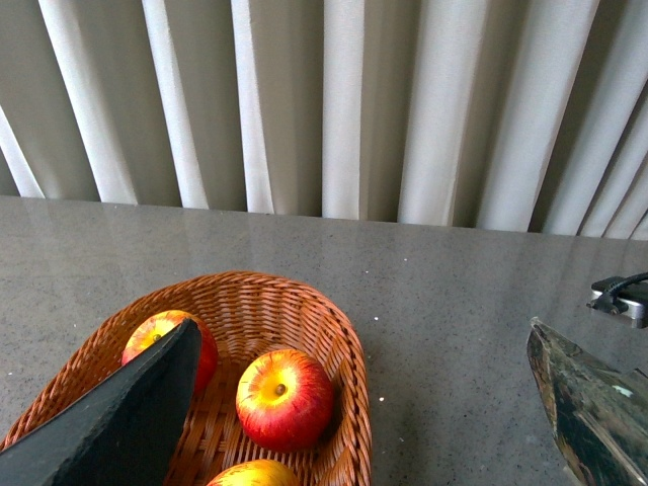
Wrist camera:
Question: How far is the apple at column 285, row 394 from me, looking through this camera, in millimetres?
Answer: 279 mm

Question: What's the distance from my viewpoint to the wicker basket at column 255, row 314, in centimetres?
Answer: 41.2 cm

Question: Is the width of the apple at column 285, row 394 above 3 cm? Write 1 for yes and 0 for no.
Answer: 1

